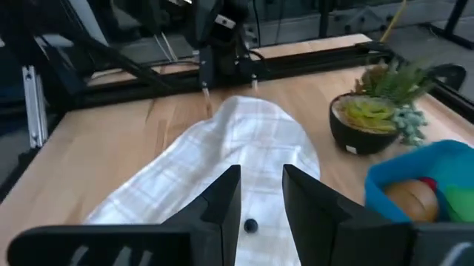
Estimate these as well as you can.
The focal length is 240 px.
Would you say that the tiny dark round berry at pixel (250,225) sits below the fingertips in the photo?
Yes.
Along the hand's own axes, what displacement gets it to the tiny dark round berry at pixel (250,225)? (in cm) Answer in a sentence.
Seen from the gripper's frame, the fingertips reach the tiny dark round berry at pixel (250,225) by moving 0.1 cm to the left, 12.4 cm down and 10.7 cm forward.
